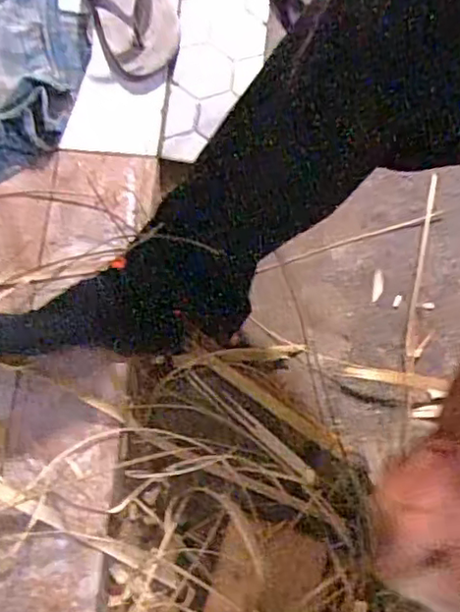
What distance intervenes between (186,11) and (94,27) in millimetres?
126

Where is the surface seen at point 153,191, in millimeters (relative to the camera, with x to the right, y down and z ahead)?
(-93, -134, 783)

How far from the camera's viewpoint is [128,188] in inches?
30.97

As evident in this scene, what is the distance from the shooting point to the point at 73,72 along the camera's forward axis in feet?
2.718

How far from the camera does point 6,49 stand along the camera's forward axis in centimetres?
82.0

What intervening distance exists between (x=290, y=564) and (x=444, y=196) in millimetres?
501

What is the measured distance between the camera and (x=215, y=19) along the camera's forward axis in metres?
0.877

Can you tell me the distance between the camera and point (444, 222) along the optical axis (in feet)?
2.654

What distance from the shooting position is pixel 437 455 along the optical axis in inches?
17.12

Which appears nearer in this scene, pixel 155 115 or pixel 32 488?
pixel 32 488

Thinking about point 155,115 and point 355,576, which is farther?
point 155,115

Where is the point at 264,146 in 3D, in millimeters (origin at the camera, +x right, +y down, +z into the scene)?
(31, -135, 567)

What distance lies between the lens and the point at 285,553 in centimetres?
62.3

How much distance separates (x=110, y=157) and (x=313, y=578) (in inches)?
21.89

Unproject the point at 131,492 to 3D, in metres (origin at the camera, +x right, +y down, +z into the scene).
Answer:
(-0.113, 0.218, 0.687)

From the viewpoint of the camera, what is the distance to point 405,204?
82.3cm

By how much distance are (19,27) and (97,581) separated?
0.691 m

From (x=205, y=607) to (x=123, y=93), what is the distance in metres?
0.633

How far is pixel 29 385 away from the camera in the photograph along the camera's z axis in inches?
27.97

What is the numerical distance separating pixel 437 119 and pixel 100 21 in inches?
18.90
